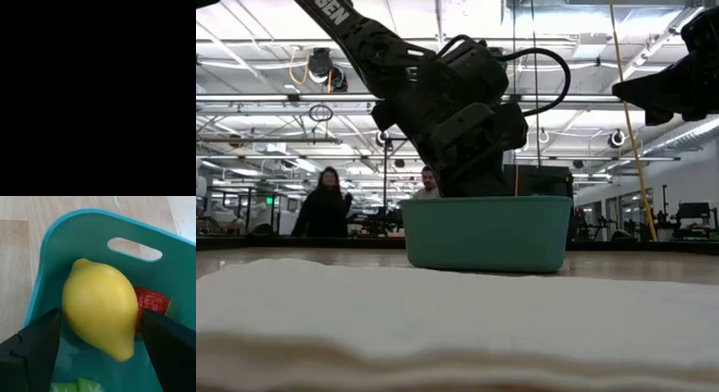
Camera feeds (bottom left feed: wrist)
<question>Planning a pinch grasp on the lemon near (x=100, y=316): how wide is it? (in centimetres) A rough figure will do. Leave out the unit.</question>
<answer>4</answer>
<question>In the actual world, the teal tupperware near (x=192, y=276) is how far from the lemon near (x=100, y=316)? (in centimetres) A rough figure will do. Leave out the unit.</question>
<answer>6</answer>
